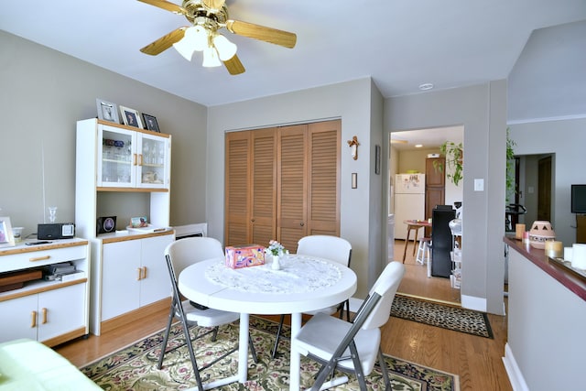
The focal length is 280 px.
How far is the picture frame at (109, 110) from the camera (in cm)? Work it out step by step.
Opposite edges: (97, 98), (119, 122)
Actual size ≈ 30.5 cm
Size in the image = sqrt((119 - 97)^2 + (122 - 98)^2) = 33 px
Distance from the camera = focal length * actual size / size in the image = 280 * 30.5 / 33 = 258.8 cm
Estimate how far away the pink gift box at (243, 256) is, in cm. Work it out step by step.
Opposite edges: (225, 258), (265, 255)
Actual size ≈ 27.9 cm
Size in the image = sqrt((265 - 225)^2 + (258 - 255)^2) = 40 px
Distance from the camera = focal length * actual size / size in the image = 280 * 27.9 / 40 = 195.3 cm
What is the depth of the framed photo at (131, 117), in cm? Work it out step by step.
Opposite edges: (119, 106), (143, 128)
Actual size ≈ 32.9 cm
Size in the image = sqrt((143 - 119)^2 + (128 - 106)^2) = 33 px
Distance from the camera = focal length * actual size / size in the image = 280 * 32.9 / 33 = 279.2 cm
